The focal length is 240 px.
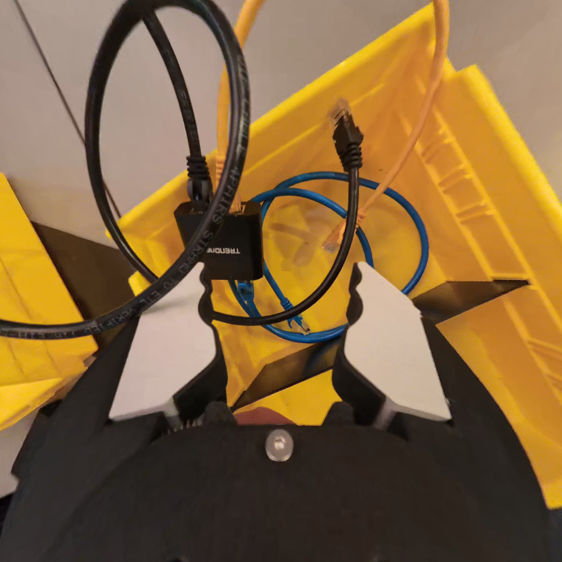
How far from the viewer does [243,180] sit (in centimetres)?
16.4

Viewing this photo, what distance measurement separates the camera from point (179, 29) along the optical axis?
0.244 metres

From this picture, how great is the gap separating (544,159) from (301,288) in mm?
220

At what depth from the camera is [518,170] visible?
0.356 ft

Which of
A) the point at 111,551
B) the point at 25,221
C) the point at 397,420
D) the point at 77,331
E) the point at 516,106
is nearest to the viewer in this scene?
the point at 111,551

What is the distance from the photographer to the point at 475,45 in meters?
0.193

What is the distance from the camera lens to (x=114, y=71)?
0.859 feet

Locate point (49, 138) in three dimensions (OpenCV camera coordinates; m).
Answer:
(-0.281, -0.173, 0.286)

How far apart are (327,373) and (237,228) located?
0.533ft

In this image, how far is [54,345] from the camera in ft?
0.799

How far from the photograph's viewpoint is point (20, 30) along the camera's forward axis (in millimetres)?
287

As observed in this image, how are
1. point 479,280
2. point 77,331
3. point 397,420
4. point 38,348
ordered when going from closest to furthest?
point 397,420 < point 77,331 < point 479,280 < point 38,348

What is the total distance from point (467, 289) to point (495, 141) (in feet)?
0.304

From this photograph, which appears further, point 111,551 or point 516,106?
point 516,106

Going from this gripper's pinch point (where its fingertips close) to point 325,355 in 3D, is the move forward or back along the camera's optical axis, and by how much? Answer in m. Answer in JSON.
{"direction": "forward", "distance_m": 0.038}

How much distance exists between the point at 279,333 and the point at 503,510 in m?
0.172

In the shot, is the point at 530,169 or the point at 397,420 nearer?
the point at 397,420

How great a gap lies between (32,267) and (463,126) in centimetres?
41.0

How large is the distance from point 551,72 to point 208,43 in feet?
0.985

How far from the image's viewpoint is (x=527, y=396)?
17.7cm

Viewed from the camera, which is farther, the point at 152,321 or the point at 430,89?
the point at 430,89

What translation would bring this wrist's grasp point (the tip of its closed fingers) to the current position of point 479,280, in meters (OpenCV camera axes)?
(0.138, 0.010, 0.022)

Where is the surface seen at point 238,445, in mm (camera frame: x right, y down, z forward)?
(-9, 34, 49)

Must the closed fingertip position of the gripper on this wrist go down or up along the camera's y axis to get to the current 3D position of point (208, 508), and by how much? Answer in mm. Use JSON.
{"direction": "down", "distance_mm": 50}

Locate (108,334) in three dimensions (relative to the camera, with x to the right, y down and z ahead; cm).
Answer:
(-21.1, 6.5, 28.9)

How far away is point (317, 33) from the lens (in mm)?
218

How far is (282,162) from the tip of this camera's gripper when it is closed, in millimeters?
78
